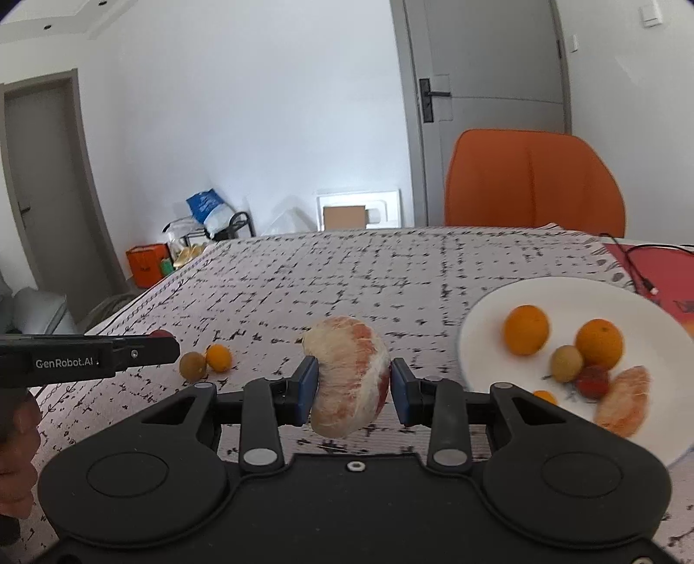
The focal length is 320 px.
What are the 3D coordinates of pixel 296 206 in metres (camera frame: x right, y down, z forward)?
(-0.358, -0.483, 1.874)

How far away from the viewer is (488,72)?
1262 mm

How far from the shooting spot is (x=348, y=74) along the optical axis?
1.43m

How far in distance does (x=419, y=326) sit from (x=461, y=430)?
22.9 centimetres

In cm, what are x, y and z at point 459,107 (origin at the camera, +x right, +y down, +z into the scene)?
(51.9, -90.6, 139.5)

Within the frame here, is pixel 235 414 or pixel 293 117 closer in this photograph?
pixel 235 414

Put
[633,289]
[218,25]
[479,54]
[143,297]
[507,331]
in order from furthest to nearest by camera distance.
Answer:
1. [218,25]
2. [479,54]
3. [143,297]
4. [633,289]
5. [507,331]

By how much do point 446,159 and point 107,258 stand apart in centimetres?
270.8

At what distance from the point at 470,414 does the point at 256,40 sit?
6.756 ft

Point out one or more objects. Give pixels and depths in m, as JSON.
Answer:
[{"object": "desk", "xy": [347, 269], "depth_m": 0.412}, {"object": "white plate", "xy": [486, 330], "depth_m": 0.233}]

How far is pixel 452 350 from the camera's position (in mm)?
259

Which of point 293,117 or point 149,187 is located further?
point 149,187

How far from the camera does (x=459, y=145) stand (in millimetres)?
670

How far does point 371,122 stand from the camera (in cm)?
154.2

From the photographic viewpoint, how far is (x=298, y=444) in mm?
195

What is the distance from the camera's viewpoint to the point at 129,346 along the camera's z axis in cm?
15.4

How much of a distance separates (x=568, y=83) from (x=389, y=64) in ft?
3.11

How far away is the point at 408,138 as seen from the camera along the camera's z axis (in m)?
1.53
